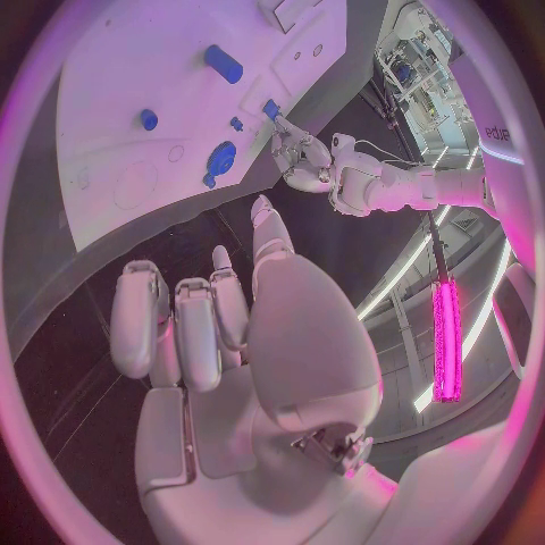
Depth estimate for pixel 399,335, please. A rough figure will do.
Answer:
Approximately 196cm.
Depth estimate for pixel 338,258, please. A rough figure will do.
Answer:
Approximately 114cm.
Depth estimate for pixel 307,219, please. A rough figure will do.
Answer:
Approximately 107cm.
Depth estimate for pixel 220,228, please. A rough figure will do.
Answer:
Approximately 87cm.
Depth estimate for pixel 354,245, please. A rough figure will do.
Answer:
Approximately 110cm.
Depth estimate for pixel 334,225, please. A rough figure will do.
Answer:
Approximately 107cm.
